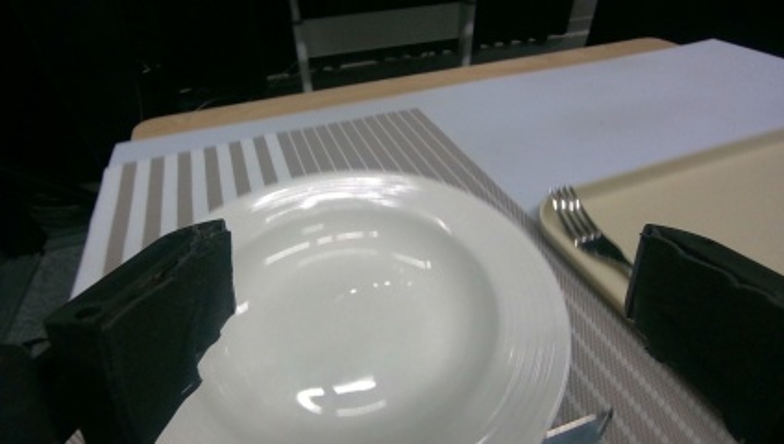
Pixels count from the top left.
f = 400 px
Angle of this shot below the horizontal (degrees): 41
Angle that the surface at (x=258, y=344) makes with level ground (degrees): 9
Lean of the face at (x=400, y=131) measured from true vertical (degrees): 89
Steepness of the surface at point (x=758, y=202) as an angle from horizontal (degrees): 1
